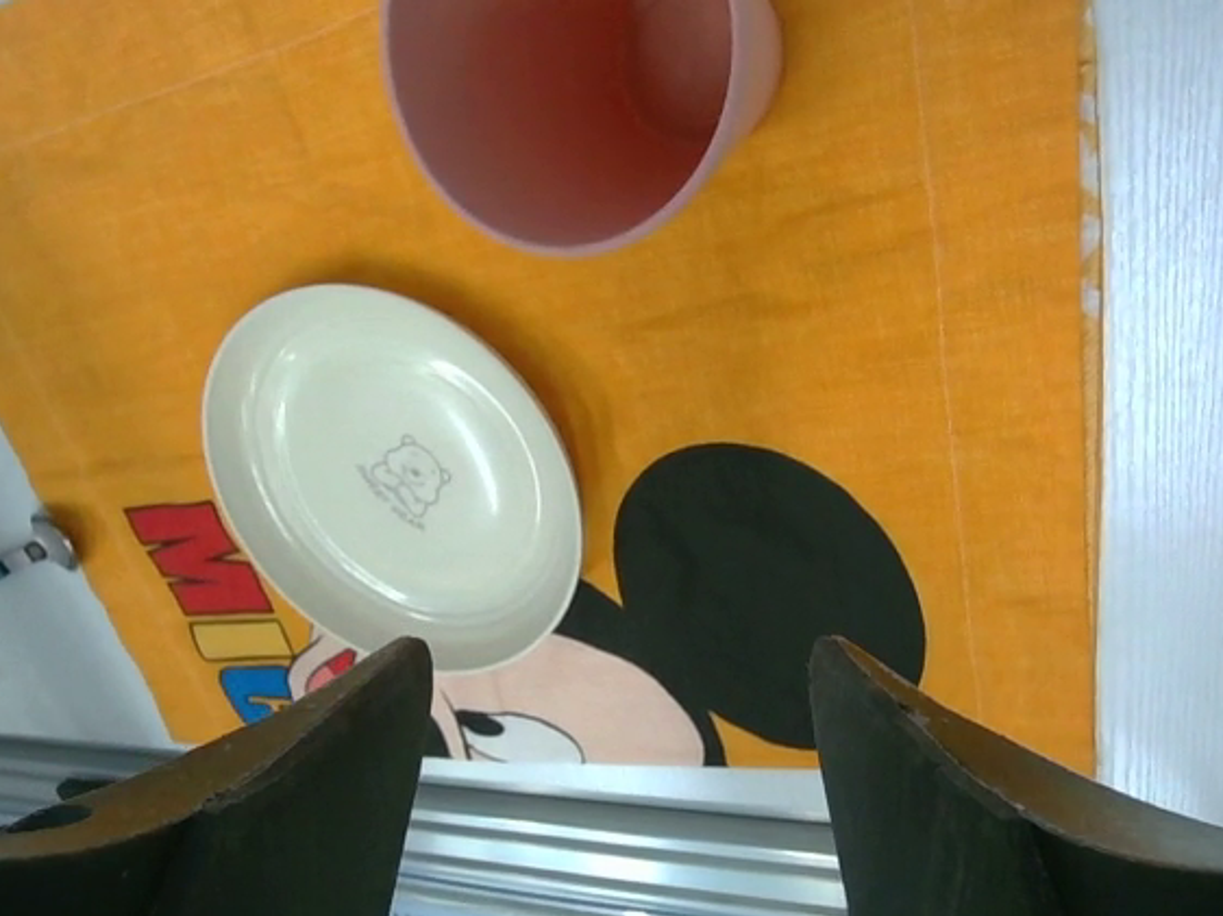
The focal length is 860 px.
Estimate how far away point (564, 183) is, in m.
0.24
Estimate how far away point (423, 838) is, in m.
0.56
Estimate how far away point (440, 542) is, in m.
0.43
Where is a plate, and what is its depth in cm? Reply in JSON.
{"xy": [394, 484], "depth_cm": 41.7}
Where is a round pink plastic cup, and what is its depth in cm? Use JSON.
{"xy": [564, 120], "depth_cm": 26.3}
